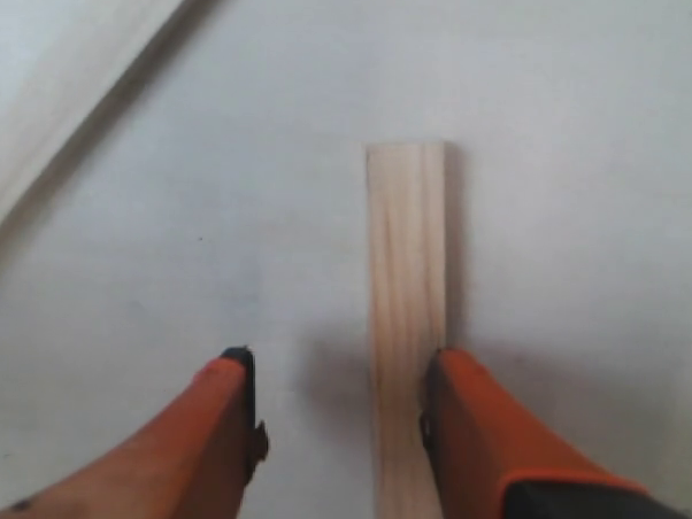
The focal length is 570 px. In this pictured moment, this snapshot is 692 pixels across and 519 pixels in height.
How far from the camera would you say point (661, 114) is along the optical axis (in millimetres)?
119

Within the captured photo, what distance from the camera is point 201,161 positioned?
13.3 cm

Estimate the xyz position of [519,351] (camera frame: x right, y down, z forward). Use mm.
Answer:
(40, 21, 133)

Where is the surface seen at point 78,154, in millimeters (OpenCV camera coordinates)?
(-64, -25, 136)

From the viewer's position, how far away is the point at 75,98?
5.14 inches

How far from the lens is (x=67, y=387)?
0.149m

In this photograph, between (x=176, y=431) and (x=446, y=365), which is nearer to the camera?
(x=176, y=431)

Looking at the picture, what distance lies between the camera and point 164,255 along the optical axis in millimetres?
139

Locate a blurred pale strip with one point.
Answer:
[62,102]

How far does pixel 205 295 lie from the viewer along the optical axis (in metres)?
0.140

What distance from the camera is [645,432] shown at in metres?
0.133

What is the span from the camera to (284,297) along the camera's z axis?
137 millimetres

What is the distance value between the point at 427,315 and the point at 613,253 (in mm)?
43

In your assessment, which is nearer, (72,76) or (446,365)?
(446,365)

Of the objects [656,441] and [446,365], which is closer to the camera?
[446,365]

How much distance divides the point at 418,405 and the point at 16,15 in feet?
0.425

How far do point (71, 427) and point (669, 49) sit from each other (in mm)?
168

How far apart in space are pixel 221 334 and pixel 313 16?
7.8cm
